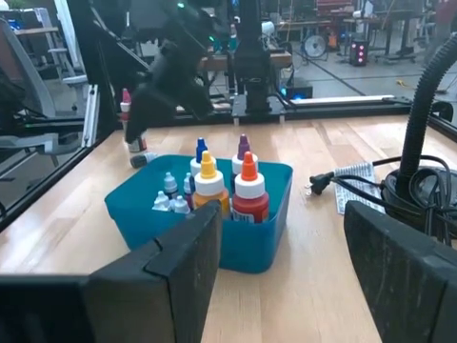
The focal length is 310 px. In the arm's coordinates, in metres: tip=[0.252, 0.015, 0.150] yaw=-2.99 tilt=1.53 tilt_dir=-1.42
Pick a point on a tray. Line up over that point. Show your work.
Tray: at (251, 247)
Spot straight below the gripper: below the picture
Offset right in the picture ≈ -0.020 m
Offset up in the picture ≈ 0.140 m
Picture right, in the arm's axes = (cos(yaw), sin(yaw)) = (cos(-2.99), sin(-2.99)) = (-0.989, -0.151)
Picture up, in the arm's axes = (-sin(yaw), cos(yaw)) = (0.151, -0.989)
Move = offset right · picture right + offset up · picture up = -0.020 · (-0.989, -0.151) + 0.140 · (0.151, -0.989) = (0.041, -0.135) m
Goal = tip + move = (0.252, 0.015) + (0.041, -0.135) = (0.293, -0.120) m
Length of the move = √(0.041² + (-0.135)²) = 0.141 m
Lined up before moving (within 0.02 m)? 0.141 ≥ 0.02, so no
